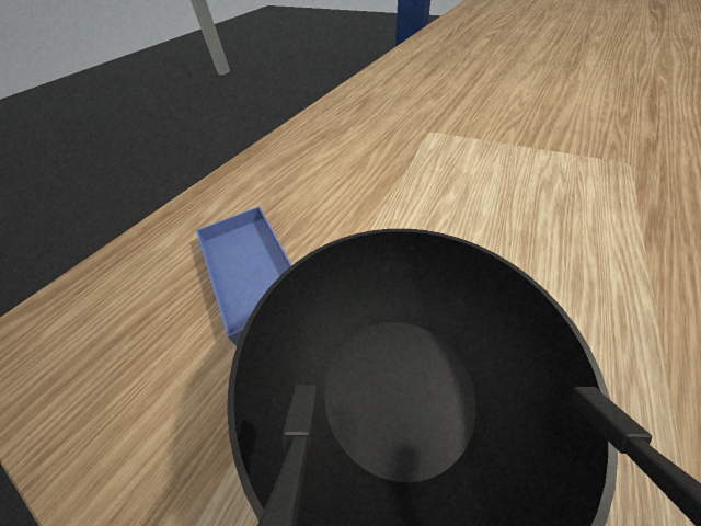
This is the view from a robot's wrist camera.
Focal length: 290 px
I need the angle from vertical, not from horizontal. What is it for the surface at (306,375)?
~43°
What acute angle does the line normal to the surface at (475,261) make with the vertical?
~81°
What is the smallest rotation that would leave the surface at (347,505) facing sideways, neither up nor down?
~39°
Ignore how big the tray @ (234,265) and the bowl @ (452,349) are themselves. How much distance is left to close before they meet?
~0.9 inches
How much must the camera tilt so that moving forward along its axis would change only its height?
~39°
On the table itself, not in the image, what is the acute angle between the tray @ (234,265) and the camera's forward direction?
~24°
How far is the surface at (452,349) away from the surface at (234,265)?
~7.4 inches
